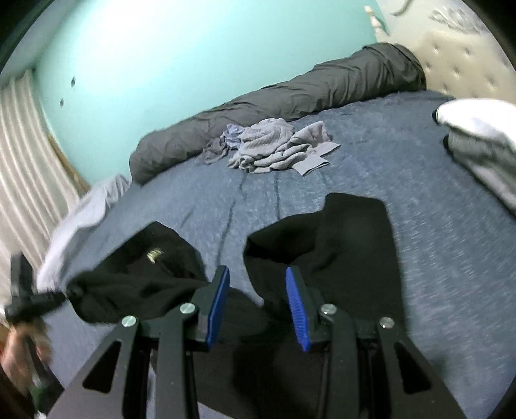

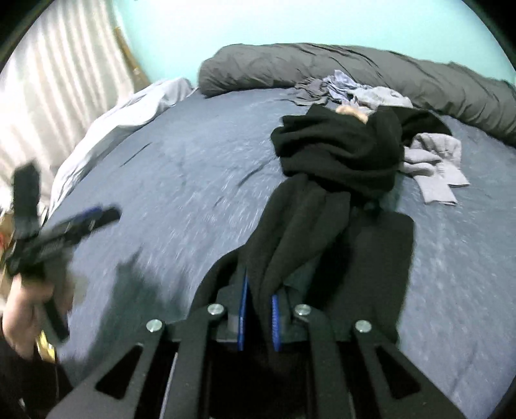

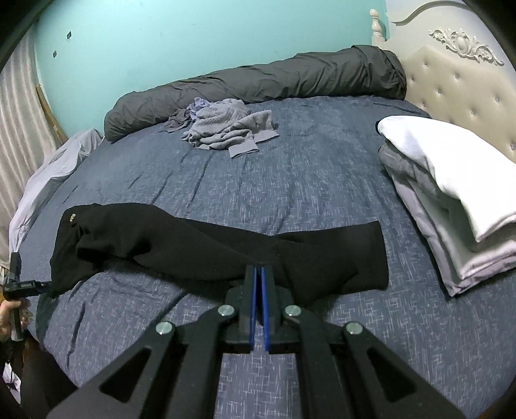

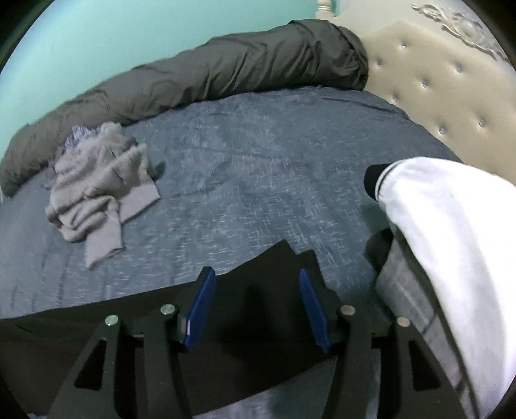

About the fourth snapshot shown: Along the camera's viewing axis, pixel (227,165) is 0.325 m out.
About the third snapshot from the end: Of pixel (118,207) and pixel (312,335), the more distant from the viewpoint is pixel (118,207).
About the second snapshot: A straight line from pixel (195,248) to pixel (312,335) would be 0.256 m long.
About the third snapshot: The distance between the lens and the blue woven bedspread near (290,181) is 0.409 m.
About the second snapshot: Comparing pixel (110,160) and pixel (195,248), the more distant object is pixel (110,160).
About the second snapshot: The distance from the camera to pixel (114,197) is 0.456 m.
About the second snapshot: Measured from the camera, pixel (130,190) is 0.450 m away.
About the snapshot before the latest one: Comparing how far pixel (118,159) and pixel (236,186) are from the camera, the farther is pixel (118,159).
